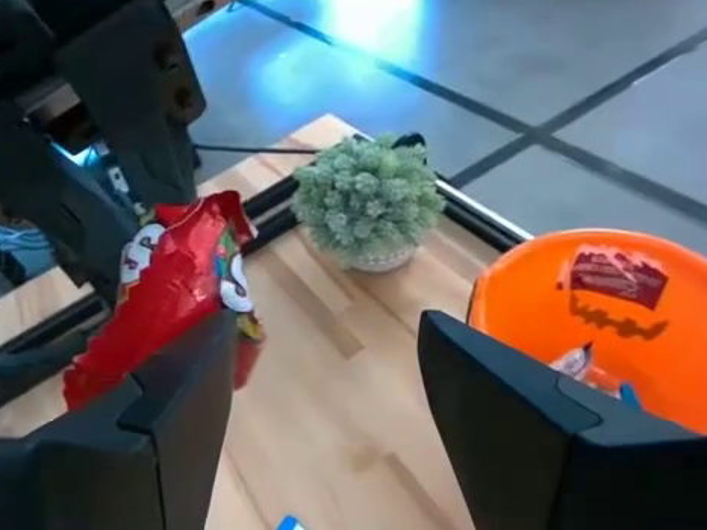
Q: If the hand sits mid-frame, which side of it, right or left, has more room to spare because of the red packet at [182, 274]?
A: Right.
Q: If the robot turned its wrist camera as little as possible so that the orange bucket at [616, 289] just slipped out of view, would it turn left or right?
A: Left.
